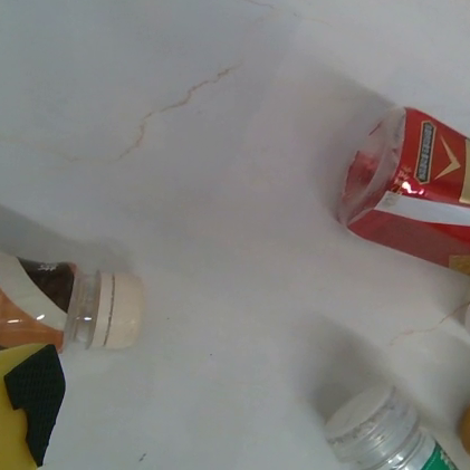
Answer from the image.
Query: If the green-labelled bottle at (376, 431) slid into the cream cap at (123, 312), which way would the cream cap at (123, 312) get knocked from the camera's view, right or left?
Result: Left
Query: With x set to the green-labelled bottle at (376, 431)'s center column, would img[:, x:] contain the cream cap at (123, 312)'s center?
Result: No
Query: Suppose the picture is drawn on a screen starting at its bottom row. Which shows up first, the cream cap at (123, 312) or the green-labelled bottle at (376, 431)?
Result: The green-labelled bottle
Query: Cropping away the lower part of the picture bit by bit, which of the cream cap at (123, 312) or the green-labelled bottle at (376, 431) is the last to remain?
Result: The cream cap
